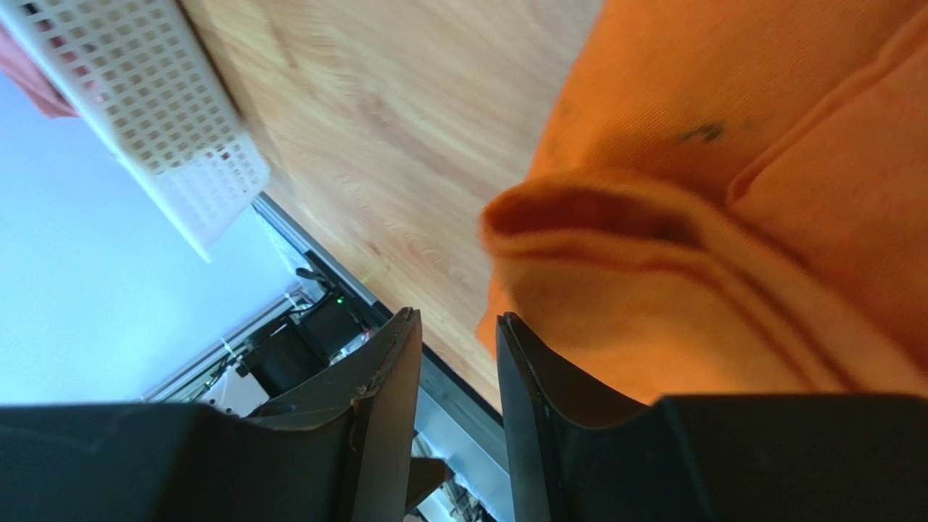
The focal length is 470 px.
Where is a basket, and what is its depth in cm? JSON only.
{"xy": [114, 49], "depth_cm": 33.7}
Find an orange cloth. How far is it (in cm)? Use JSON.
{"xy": [707, 233], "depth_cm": 10.3}
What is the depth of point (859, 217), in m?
0.088
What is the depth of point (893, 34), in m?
0.075
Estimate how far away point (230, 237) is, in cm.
77.0
